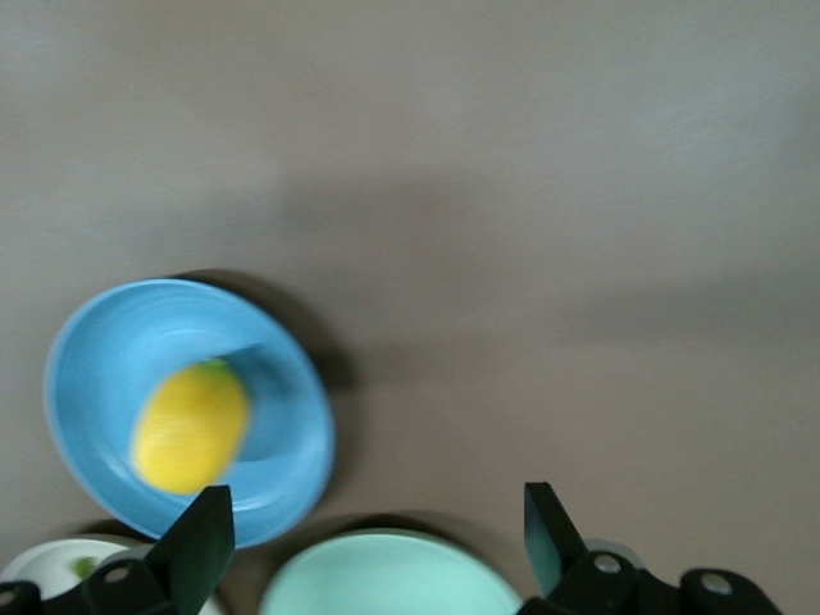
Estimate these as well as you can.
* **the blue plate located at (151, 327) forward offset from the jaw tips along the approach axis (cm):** 17.1
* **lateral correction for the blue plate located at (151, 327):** left
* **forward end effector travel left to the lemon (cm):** 12.6
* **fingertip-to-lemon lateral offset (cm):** left 11.8
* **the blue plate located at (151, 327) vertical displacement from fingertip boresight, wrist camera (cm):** up 2.8
